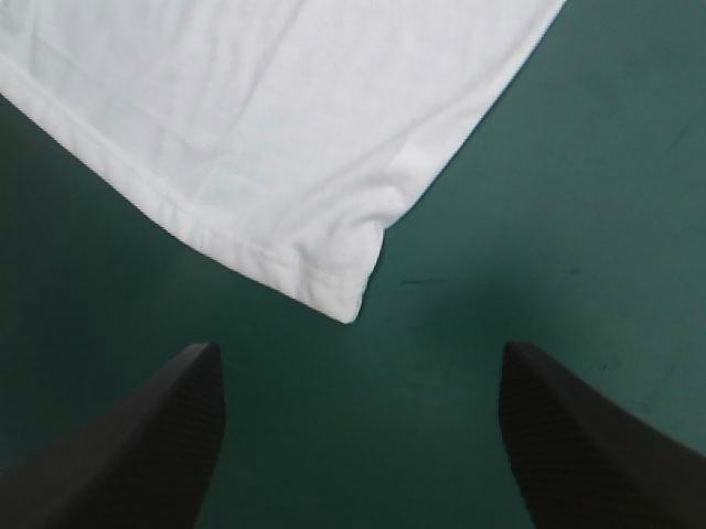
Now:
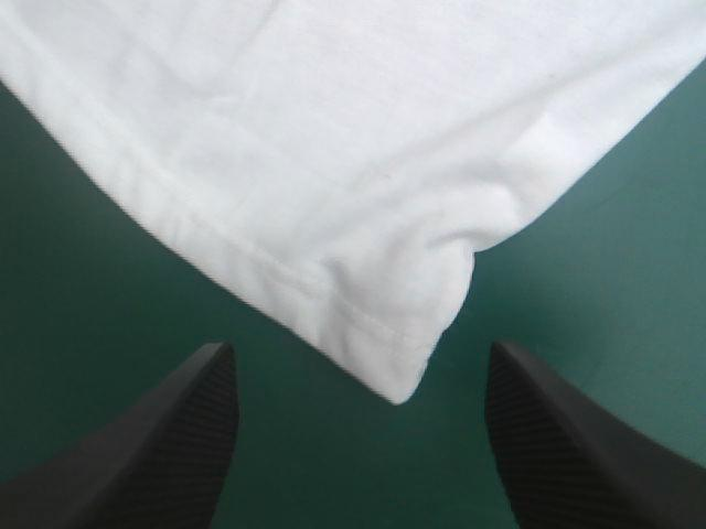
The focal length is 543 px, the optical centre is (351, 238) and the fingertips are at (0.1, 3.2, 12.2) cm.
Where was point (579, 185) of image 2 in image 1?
[439, 181]
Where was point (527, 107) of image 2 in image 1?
[401, 139]
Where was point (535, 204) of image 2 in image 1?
[412, 195]
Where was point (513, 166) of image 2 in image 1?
[395, 175]
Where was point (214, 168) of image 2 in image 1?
[222, 199]
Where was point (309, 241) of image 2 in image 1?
[282, 234]
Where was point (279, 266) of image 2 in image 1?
[266, 251]
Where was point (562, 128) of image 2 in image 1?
[421, 149]
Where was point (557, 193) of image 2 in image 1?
[424, 187]
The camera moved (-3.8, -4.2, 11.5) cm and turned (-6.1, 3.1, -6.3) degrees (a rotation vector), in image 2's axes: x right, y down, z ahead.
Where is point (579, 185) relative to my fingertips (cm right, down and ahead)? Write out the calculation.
Match in image 1: (439, 181)
Lens distortion: small
Without the rotation = (439, 181) rotated by (6.1, -3.1, 6.3) degrees = (419, 131)
Disparity in x = 419 - 579 = -160 px
Pixels from centre = 419 - 351 = 68 px
Depth = (focal length * move right - pixels from centre * move ahead) / disparity = (543 * (-3.8) - 68 * 11.5) / (-160) = (-2063.4 - 782) / (-160) = -2845.4 / (-160) = 17.8 cm
Right of the camera = (x - centre x) * depth / focal length = (579 - 351) * 17.8 / 543 = 7.5 cm
Down from the camera = (y - centre y) * depth / focal length = (185 - 238) * 17.8 / 543 = -1.7 cm
From the fingertips = (right, down, depth) - fingertips = (7.5, -1.7, 17.8) - (0.1, 3.2, 12.2) = (7.4, -4.9, 5.6) cm
Between the fingers? no
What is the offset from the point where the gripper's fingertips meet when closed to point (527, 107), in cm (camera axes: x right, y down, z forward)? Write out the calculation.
Match in image 1: (401, 139)
Lens distortion: small
Without the rotation = (401, 139) rotated by (6.1, -3.1, 6.3) degrees = (386, 83)
Disparity in x = 386 - 527 = -141 px
Pixels from centre = 386 - 351 = 35 px
Depth = (focal length * move right - pixels from centre * move ahead) / disparity = (543 * (-3.8) - 35 * 11.5) / (-141) = (-2063.4 - 402.5) / (-141) = -2465.9 / (-141) = 17.5 cm
Right of the camera = (x - centre x) * depth / focal length = (527 - 351) * 17.5 / 543 = 5.7 cm
Down from the camera = (y - centre y) * depth / focal length = (107 - 238) * 17.5 / 543 = -4.2 cm
From the fingertips = (right, down, depth) - fingertips = (5.7, -4.2, 17.5) - (0.1, 3.2, 12.2) = (5.6, -7.4, 5.3) cm
Between the fingers? no
